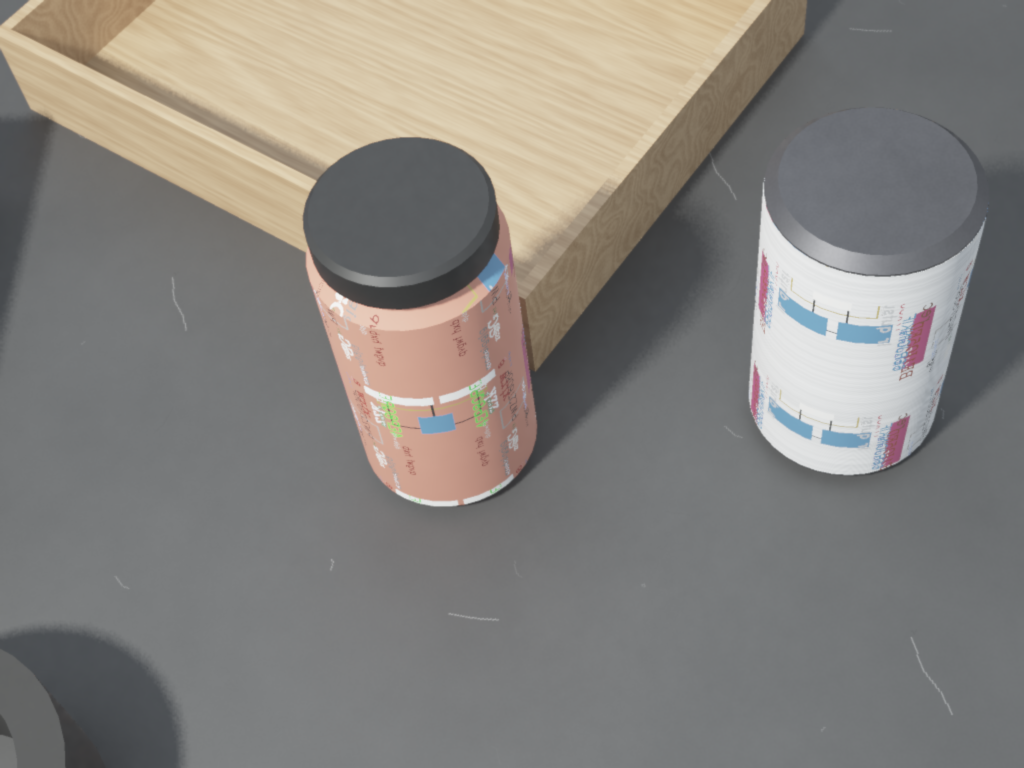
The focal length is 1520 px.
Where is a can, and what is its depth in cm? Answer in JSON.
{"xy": [861, 285], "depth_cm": 44.3}
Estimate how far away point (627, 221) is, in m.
0.584
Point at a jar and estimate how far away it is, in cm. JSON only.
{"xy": [423, 317], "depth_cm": 44.9}
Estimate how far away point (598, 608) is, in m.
0.516
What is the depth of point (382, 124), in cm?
64.7
